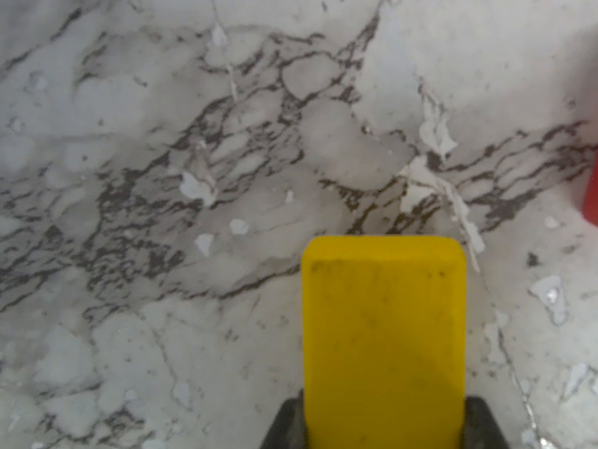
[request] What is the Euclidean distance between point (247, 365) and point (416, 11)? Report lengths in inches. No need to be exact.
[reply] About 3 in
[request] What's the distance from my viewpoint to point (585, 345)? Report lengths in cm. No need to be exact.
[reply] About 9 cm
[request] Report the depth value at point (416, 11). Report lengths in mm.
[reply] About 89 mm
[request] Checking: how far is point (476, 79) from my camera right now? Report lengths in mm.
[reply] About 89 mm
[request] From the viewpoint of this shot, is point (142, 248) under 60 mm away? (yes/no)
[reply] No
